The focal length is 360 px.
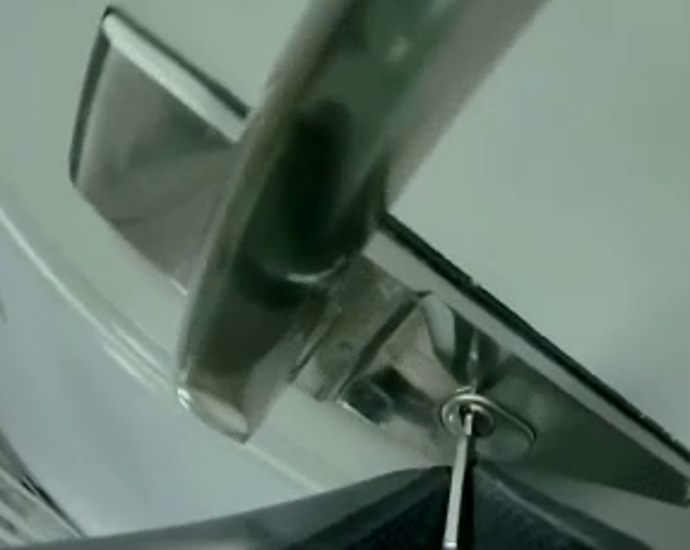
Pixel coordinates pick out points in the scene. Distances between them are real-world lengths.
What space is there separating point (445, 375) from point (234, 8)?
0.14 m

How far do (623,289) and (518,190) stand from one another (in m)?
0.05

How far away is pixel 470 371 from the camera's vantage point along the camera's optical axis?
123 millimetres

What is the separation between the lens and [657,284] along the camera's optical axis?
84 mm

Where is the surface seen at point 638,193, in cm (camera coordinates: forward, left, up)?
(7.7, -7.9, 2.4)

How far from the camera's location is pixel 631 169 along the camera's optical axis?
7.6 cm

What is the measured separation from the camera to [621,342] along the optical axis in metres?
0.10

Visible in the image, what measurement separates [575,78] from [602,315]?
0.242ft

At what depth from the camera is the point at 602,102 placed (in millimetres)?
73

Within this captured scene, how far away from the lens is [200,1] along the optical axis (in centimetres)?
10.9

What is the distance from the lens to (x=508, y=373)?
0.392 ft

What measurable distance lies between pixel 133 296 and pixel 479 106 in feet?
0.62

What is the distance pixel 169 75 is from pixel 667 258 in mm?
173

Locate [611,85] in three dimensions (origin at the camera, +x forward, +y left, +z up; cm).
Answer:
(7.0, -6.4, 5.1)

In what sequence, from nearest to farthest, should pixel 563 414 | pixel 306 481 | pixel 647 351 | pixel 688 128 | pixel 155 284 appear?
1. pixel 688 128
2. pixel 647 351
3. pixel 563 414
4. pixel 155 284
5. pixel 306 481

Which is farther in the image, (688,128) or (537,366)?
(537,366)

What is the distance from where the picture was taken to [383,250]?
110mm

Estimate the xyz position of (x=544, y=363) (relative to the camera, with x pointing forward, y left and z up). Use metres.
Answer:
(0.111, -0.068, -0.032)

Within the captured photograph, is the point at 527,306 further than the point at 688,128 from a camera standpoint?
Yes

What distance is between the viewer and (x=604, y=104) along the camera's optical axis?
0.07 meters

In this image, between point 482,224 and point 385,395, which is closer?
point 482,224

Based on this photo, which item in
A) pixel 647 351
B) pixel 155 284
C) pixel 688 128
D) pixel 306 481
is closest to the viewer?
pixel 688 128

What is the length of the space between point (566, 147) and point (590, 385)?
0.281 feet
